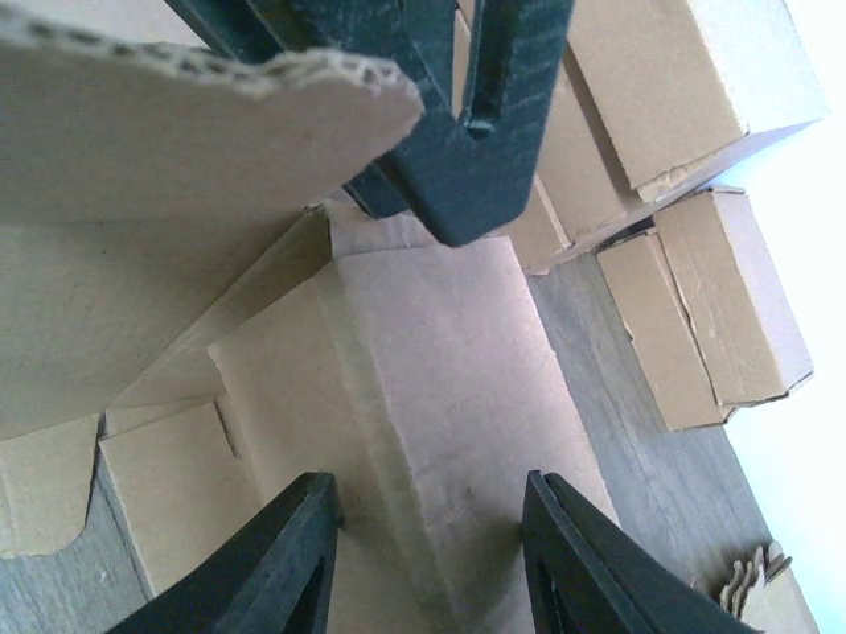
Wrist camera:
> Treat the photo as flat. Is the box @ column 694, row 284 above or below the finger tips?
above
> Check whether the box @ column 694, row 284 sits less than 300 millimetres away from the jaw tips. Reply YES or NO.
NO
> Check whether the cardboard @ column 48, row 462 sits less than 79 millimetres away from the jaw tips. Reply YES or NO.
NO
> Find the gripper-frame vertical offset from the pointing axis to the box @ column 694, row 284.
89 millimetres down
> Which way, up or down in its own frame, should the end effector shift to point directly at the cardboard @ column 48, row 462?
down
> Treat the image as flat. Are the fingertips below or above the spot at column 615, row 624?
above
